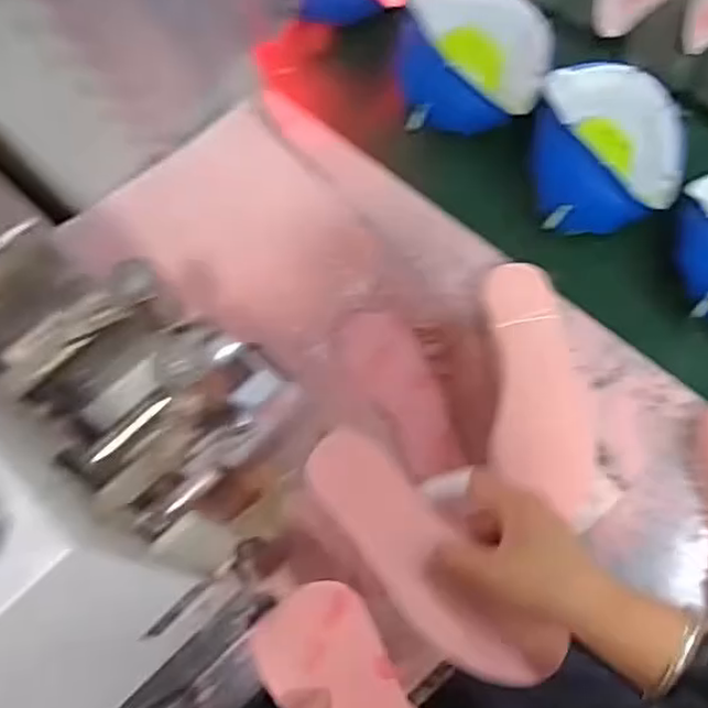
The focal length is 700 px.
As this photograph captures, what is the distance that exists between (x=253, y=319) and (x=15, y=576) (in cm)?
36.1

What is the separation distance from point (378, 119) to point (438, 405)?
1.298ft

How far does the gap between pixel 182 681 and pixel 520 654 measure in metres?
0.297

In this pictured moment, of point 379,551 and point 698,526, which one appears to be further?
point 698,526

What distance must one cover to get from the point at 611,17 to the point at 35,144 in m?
0.591

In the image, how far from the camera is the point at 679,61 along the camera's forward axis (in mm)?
735

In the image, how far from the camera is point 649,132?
0.733 metres

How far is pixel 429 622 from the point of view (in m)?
0.451

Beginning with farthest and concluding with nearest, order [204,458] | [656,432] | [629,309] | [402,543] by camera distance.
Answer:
1. [629,309]
2. [656,432]
3. [204,458]
4. [402,543]

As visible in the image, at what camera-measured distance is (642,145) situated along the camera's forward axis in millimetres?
734

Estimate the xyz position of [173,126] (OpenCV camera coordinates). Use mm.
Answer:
(-167, -220, 786)

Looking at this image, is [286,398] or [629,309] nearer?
[286,398]

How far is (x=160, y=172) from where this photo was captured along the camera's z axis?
2.587 feet

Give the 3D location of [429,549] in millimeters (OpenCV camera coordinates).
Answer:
(53, 134, 464)

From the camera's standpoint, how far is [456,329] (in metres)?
0.663

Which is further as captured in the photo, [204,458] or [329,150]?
[329,150]

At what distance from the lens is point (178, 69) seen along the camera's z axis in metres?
0.742

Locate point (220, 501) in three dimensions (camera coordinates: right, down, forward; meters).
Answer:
(-0.099, 0.121, 0.581)

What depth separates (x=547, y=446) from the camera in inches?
20.98

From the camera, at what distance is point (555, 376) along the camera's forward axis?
1.758 ft

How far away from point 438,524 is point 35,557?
0.230 metres

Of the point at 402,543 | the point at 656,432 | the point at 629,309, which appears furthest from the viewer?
the point at 629,309

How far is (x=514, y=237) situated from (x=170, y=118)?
365mm
